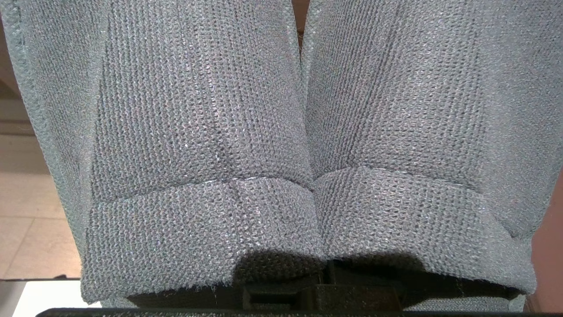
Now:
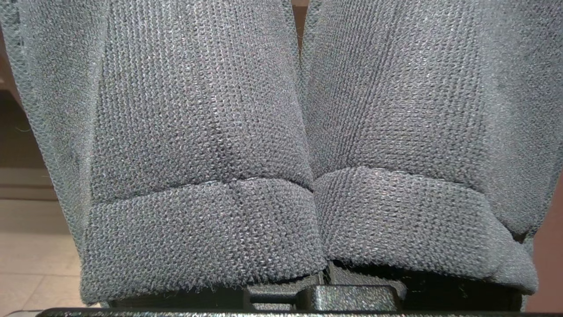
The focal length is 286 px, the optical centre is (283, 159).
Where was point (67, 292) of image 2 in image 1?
[60, 235]
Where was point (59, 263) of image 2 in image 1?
[46, 205]
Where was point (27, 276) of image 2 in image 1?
[16, 219]
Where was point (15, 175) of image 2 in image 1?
out of view
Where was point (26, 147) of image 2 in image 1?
out of view
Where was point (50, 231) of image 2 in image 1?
[32, 170]
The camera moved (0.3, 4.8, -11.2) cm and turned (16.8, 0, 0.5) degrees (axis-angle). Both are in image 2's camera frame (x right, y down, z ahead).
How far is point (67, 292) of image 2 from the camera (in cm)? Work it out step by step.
In image 1: (60, 235)
Lens distortion: small
With the camera's turn undone = (60, 235) rotated by (-16.8, 0, -0.5) degrees = (31, 338)
Parallax in y = 338 - 292 = 46 px
Pixels from centre = 338 - 159 = 179 px
Depth = (focal length * move down - pixels from centre * move ahead) / parallax = (286 * 4.8 - 179 * (-11.2)) / 46 = (1372.8 - (-2004.8)) / 46 = 3377.6 / 46 = 73.4 cm
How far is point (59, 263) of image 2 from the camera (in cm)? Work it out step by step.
In image 1: (46, 205)
Lens distortion: small
With the camera's turn undone = (46, 205) rotated by (-16.8, 0, -0.5) degrees = (23, 301)
Parallax in y = 301 - 263 = 38 px
Pixels from centre = 301 - 159 = 142 px
Depth = (focal length * move down - pixels from centre * move ahead) / parallax = (286 * 4.8 - 142 * (-11.2)) / 38 = (1372.8 - (-1590.4)) / 38 = 2963.2 / 38 = 78.0 cm
